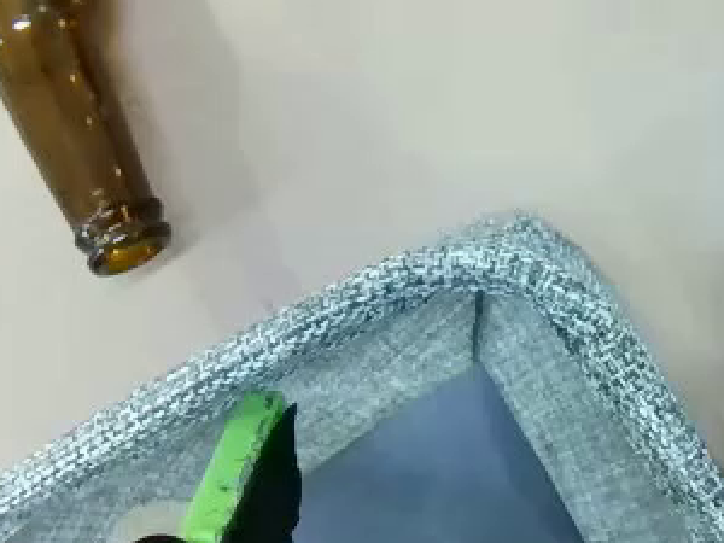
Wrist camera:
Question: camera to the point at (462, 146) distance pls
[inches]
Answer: 9.7 inches.

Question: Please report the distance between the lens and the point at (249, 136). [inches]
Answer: 10.4 inches.

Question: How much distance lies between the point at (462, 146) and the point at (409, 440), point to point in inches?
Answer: 3.3 inches.

